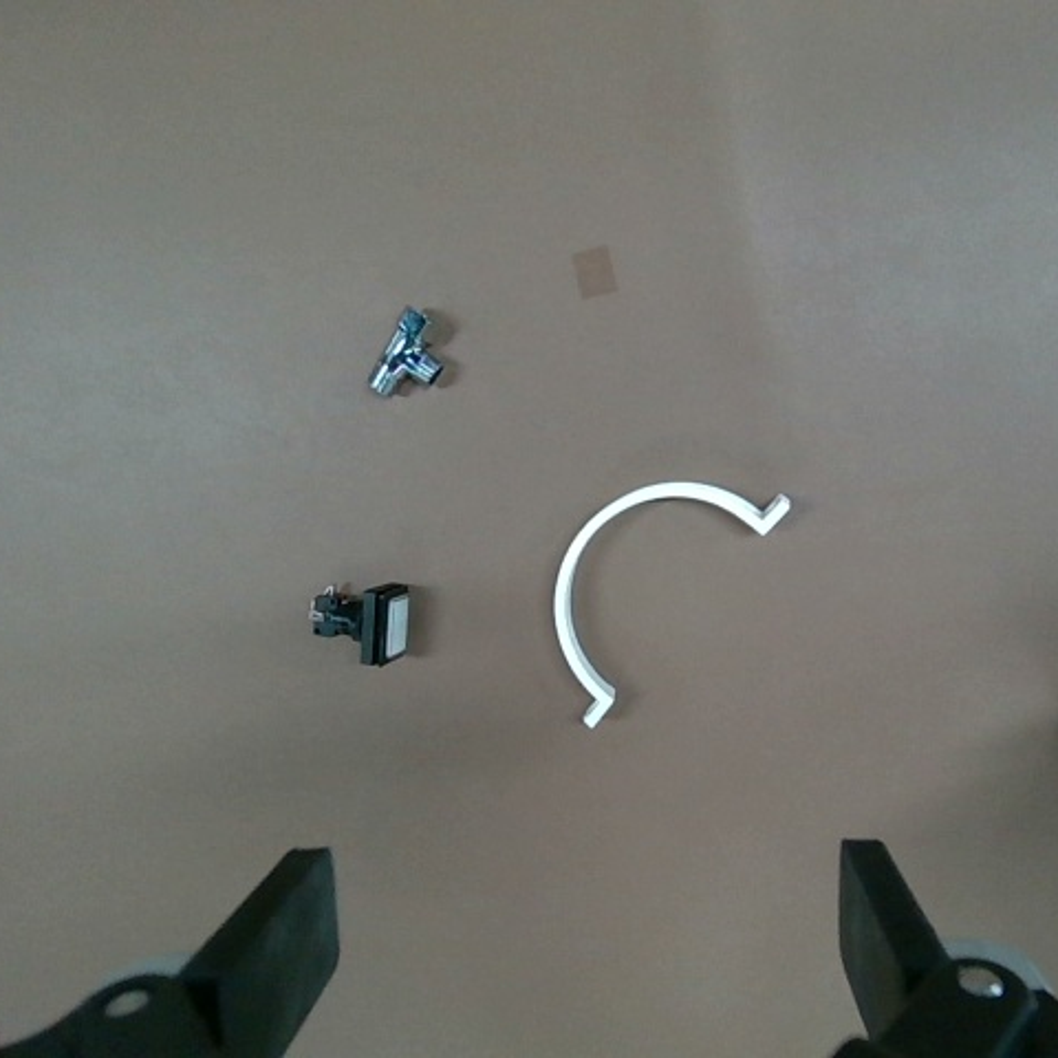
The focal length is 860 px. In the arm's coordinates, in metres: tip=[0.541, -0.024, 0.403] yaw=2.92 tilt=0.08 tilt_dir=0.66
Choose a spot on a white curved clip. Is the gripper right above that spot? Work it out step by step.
White curved clip: at (675, 490)
Spot straight below the gripper: (663, 538)
Gap right in the image ≈ 0.009 m
Gap up in the image ≈ 0.033 m
Image right, in the arm's axes = (cos(yaw), sin(yaw)) = (cos(2.92), sin(2.92)) = (-0.976, 0.220)
Image up, in the arm's axes = (-sin(yaw), cos(yaw)) = (-0.220, -0.976)
Move = gap right × image right + gap up × image up = 0.009 × (-0.976, 0.220) + 0.033 × (-0.220, -0.976) = (-0.016, -0.030) m
Goal = tip + move = (0.541, -0.024) + (-0.016, -0.030) = (0.525, -0.054) m
Length of the move = √((-0.016)² + (-0.030)²) = 0.034 m
Lined up (within 0.02 m)? 0.034 ≥ 0.02, so no
